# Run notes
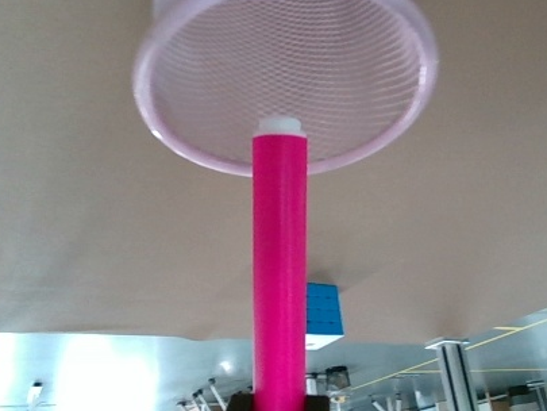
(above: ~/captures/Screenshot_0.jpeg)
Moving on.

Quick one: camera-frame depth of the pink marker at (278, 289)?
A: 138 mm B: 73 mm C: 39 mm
A
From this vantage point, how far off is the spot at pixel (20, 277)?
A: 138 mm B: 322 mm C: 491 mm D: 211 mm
C
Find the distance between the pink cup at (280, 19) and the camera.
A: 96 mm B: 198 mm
B
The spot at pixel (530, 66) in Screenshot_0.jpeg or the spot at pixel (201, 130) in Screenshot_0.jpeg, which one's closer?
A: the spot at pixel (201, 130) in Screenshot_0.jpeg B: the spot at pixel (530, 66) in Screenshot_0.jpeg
A
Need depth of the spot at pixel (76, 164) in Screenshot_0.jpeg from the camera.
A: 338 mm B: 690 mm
A
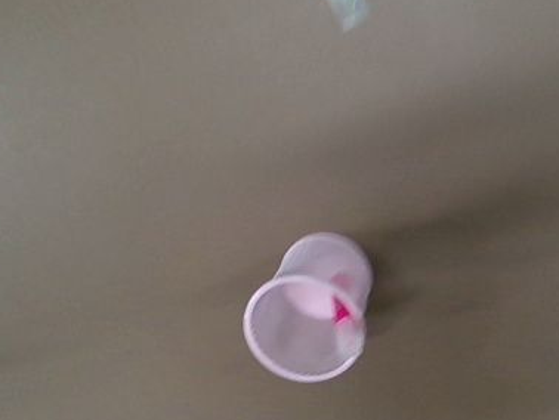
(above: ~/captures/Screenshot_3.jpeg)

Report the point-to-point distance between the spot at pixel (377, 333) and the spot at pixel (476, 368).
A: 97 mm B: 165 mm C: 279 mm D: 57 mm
A
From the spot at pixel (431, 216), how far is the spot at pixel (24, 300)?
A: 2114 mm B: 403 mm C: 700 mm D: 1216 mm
B
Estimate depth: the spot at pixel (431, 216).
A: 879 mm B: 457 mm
B
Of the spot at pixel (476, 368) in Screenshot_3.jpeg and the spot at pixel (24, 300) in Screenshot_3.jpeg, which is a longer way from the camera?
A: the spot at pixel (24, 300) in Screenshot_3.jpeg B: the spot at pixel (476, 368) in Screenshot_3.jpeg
A
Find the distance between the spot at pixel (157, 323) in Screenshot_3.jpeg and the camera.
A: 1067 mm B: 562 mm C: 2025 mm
B
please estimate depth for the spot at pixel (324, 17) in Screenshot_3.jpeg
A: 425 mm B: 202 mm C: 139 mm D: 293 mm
A
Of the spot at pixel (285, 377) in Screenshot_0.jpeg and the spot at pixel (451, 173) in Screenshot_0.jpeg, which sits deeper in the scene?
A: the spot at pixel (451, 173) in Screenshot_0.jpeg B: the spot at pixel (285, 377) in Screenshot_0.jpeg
A
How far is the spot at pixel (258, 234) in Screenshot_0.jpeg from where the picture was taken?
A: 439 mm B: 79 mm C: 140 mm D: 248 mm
C
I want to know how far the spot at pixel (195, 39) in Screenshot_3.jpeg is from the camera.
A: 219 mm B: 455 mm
B
